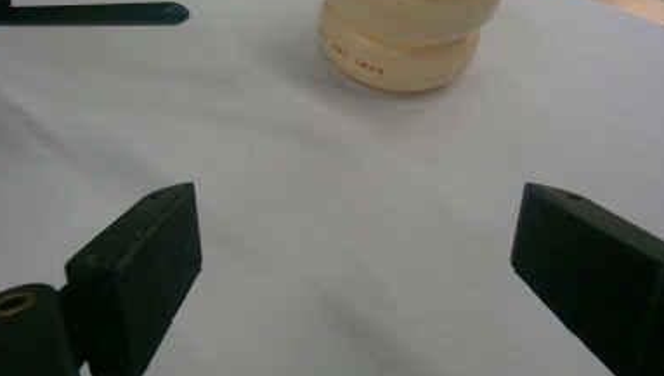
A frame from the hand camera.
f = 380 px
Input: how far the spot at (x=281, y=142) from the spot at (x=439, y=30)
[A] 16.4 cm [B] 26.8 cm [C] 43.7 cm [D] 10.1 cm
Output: D
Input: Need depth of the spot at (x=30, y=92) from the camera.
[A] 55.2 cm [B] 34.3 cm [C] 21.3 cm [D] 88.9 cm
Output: C
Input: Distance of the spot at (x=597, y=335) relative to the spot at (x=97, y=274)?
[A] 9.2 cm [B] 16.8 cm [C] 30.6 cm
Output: A
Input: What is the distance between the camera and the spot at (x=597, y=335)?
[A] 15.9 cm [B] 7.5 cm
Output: B
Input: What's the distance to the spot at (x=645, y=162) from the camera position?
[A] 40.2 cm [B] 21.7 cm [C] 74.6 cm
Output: B
